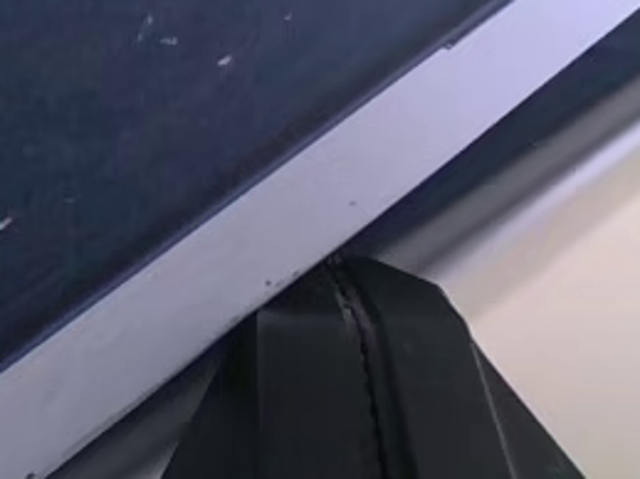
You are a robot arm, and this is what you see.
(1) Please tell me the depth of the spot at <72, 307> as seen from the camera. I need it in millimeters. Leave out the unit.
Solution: 77
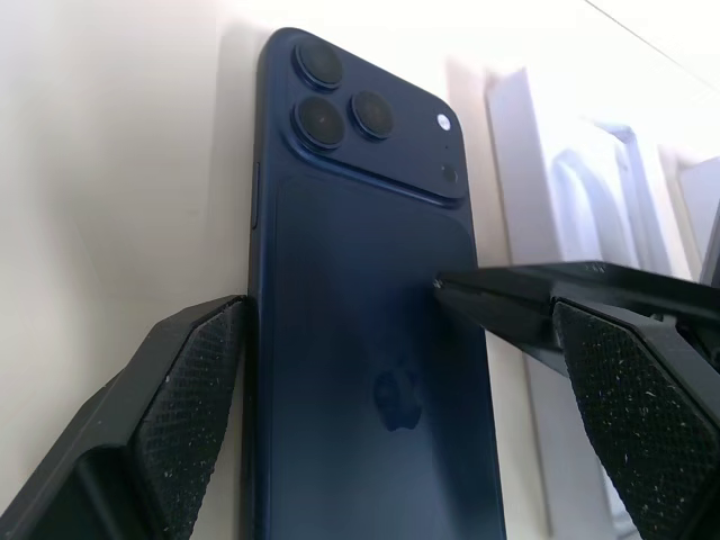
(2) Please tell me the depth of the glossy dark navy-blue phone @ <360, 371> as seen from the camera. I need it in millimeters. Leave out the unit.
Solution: 107
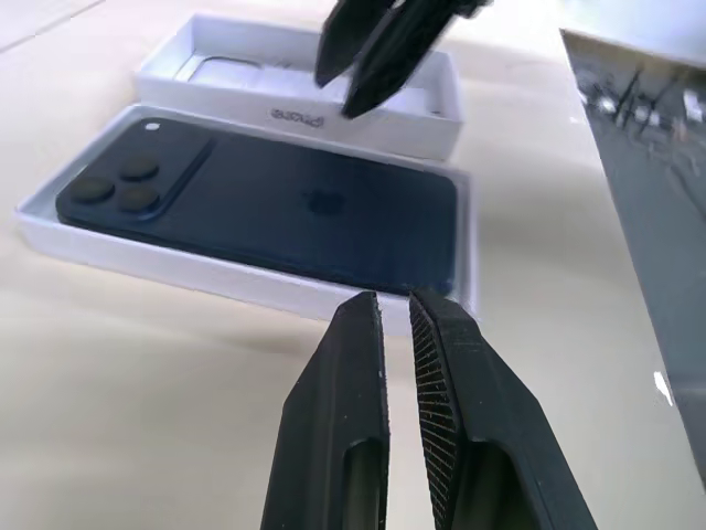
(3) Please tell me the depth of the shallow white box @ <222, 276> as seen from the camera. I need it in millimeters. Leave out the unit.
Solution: 157
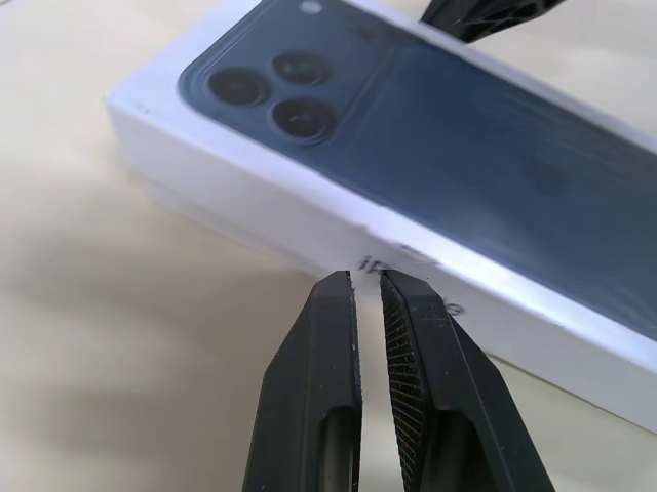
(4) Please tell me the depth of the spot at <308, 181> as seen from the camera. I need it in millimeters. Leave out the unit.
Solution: 90
